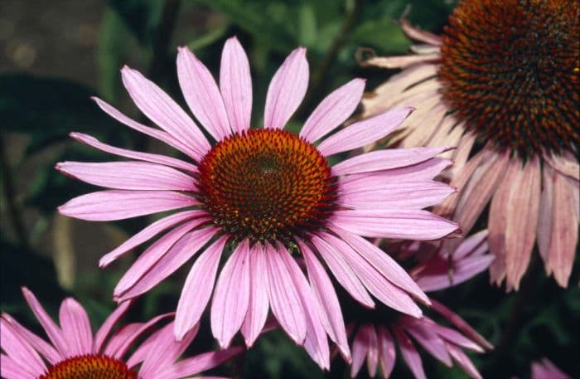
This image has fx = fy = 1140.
range to the central flower disc at column 266, row 185 = 28.5 cm
breadth of the drooping pink petal at column 129, row 176 = 0.7 cm
gripper opening for the central flower disc at column 266, row 185 = 3.4 cm
spatial distance the pink coneflower at column 263, row 201 to the central flower disc at column 266, row 185 = 0.5 cm
estimated depth of the pink coneflower at column 263, row 201 = 28.2 cm
object width the pink coneflower at column 263, row 201 = 9.8 cm
